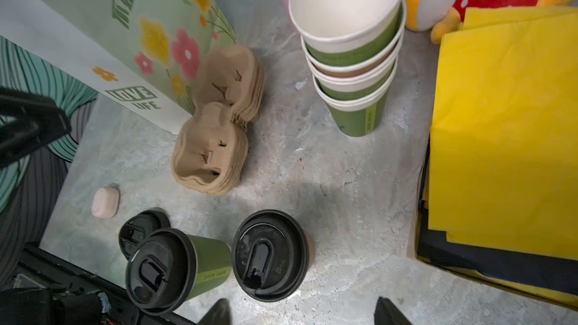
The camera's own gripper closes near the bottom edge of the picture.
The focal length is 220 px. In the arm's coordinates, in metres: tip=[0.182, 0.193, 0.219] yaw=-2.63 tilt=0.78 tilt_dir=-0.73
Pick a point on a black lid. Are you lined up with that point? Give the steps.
Black lid: pixel (270, 250)
Spot straight below the gripper: (348, 268)
Gap right in the image ≈ -0.067 m
Gap up in the image ≈ 0.023 m
Image right, in the arm's axes = (cos(yaw), sin(yaw)) = (cos(-2.63), sin(-2.63)) = (-0.872, -0.490)
Image up, in the arm's axes = (-sin(yaw), cos(yaw)) = (0.490, -0.872)
Move = gap right × image right + gap up × image up = -0.067 × (-0.872, -0.490) + 0.023 × (0.490, -0.872) = (0.070, 0.013) m
Goal = tip + move = (0.182, 0.193) + (0.070, 0.013) = (0.252, 0.206) m
Distance to move = √(0.070² + 0.013²) = 0.071 m
Lined up (within 0.02 m)? 0.071 ≥ 0.02, so no
